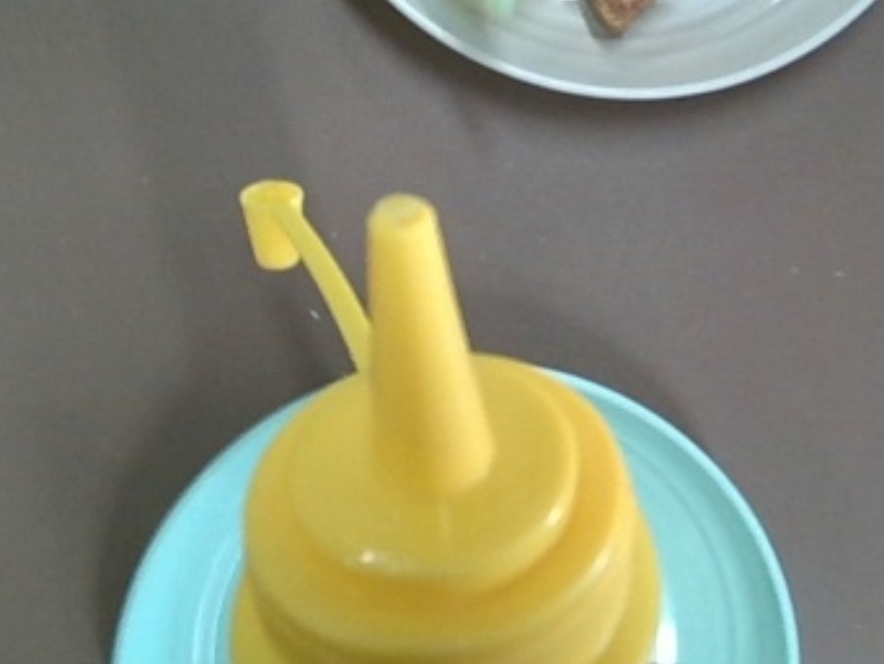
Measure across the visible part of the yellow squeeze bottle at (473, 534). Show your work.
Real size ≈ 4.2 cm
Endpoints: (247, 528), (650, 539)
Size in pixels = √((650 - 247)² + (539 - 528)²) = 403 px
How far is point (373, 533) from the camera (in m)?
0.093
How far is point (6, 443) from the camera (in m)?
0.297
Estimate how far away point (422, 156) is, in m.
0.304
